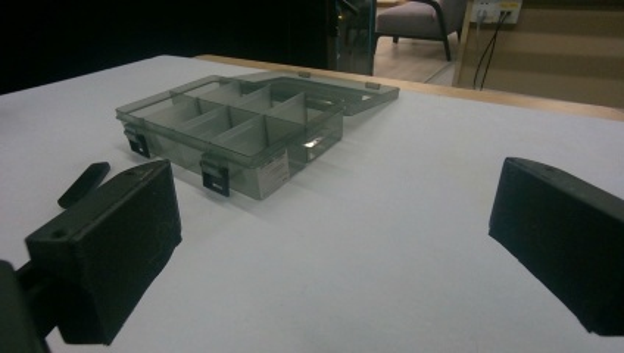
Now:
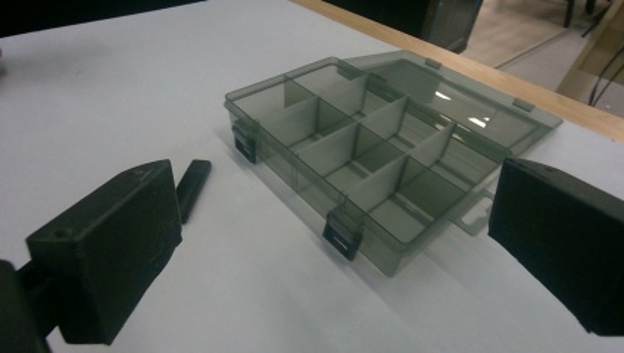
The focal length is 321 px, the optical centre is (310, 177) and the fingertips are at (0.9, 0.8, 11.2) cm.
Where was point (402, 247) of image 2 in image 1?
[249, 160]
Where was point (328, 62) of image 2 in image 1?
[211, 80]
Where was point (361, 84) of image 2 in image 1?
[236, 87]
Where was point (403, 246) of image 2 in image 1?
[250, 158]
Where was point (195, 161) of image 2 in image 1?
[92, 164]
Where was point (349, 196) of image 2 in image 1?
[212, 141]
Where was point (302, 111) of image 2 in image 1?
[185, 109]
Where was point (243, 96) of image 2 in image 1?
[135, 109]
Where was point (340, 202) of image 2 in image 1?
[207, 149]
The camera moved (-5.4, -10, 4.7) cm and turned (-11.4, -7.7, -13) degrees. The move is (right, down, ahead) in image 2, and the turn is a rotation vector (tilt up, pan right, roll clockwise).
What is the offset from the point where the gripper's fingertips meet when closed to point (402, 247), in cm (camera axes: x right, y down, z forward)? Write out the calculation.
Same point in image 1: (249, 160)
Lens distortion: small
With the camera's turn undone = (249, 160) rotated by (11.4, 7.7, 13) degrees = (304, 87)
Disparity in y = 87 - 247 = -160 px
Pixels from centre = 87 - 177 = -90 px
Depth = (focal length · move down - pixels from centre · move ahead) / disparity = (321 · (-10) - (-90) · 4.7) / (-160) = (-3210 - (-423)) / (-160) = -2787 / (-160) = 17.4 cm
Right of the camera = (x - centre x) · depth / focal length = (402 - 310) · 17.4 / 321 = 5.0 cm
Down from the camera = (y - centre y) · depth / focal length = (247 - 177) · 17.4 / 321 = 3.8 cm
Offset = (right, down, depth) - fingertips = (5.0, 3.8, 17.4) - (0.9, 0.8, 11.2) = (4.1, 3.0, 6.2) cm
Between the fingers? no
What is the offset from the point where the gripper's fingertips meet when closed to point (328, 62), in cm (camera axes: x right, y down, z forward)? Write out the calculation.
Same point in image 1: (211, 80)
Lens distortion: small
With the camera's turn undone = (211, 80) rotated by (11.4, 7.7, 13) degrees = (283, -8)
Disparity in y = -8 - 62 = -70 px
Pixels from centre = -8 - 177 = -185 px
Depth = (focal length · move down - pixels from centre · move ahead) / disparity = (321 · (-10) - (-185) · 4.7) / (-70) = (-3210 - (-869.5)) / (-70) = -2340.5 / (-70) = 33.4 cm
Right of the camera = (x - centre x) · depth / focal length = (328 - 310) · 33.4 / 321 = 1.9 cm
Down from the camera = (y - centre y) · depth / focal length = (62 - 177) · 33.4 / 321 = -12.0 cm
Offset = (right, down, depth) - fingertips = (1.9, -12.0, 33.4) - (0.9, 0.8, 11.2) = (1.0, -12.8, 22.2) cm
Between the fingers? no
